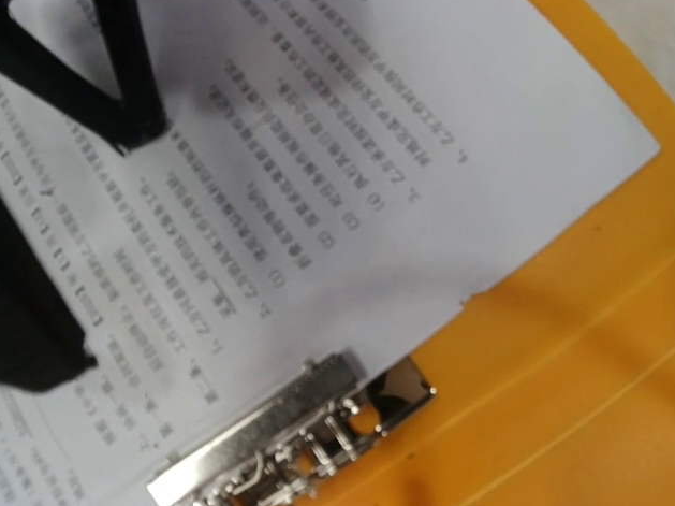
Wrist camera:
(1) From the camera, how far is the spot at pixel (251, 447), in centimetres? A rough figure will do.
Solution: 15 centimetres
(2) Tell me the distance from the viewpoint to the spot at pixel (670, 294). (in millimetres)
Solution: 146 millimetres
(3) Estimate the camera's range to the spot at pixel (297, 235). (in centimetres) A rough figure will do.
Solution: 16 centimetres
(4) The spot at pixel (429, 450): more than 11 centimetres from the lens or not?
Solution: yep
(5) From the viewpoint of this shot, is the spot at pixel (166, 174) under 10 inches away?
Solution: yep
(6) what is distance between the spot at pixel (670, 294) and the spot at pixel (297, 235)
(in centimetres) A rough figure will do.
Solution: 11 centimetres
